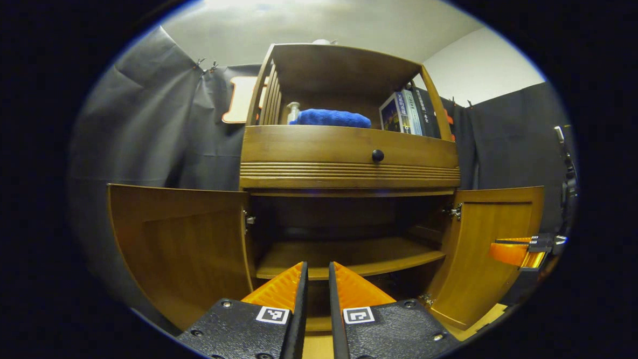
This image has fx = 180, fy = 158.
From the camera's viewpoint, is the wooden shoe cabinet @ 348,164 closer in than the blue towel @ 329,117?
yes

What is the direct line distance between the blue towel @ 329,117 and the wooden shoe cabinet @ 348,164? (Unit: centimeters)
It's about 14.7 cm.

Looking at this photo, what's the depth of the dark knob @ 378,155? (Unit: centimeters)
I'd estimate 30.2 cm.

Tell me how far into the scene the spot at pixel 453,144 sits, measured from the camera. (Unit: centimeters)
Roughly 33.1 cm from the viewpoint.

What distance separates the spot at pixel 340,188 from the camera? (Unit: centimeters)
The camera is 30.6 cm from the spot at pixel 340,188.

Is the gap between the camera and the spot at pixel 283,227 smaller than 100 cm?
yes

